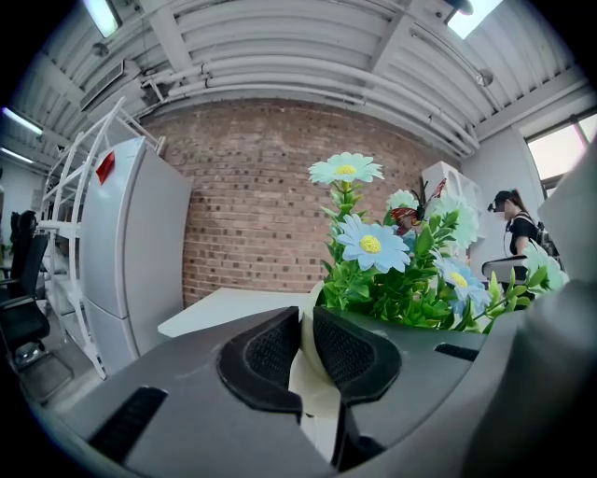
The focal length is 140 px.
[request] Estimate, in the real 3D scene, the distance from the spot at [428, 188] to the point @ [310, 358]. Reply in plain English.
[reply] The actual distance between the spot at [428, 188] and the point @ [310, 358] is close to 1694 millimeters.
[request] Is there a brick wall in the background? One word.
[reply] Yes
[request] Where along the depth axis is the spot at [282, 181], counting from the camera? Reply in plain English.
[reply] Seen from the camera, the spot at [282, 181] lies at a depth of 1018 millimeters.
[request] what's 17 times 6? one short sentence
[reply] 17 times 6 is 102.
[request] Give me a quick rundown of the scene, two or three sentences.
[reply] A wrist or gripper camera looks out over dark gripper jaws toward a brick wall, with pale blue and white-green artificial-looking flowers and a butterfly decoration on the right. On the left there's a white fridge-like cabinet, a white metal frame and a black office chair. A person in a dark cap stands at the far right, and white pipes and beams run across the ceiling.
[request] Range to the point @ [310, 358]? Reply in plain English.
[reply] As far as I can tell, the point @ [310, 358] is 86 millimeters from the camera.
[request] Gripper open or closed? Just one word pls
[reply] Closed
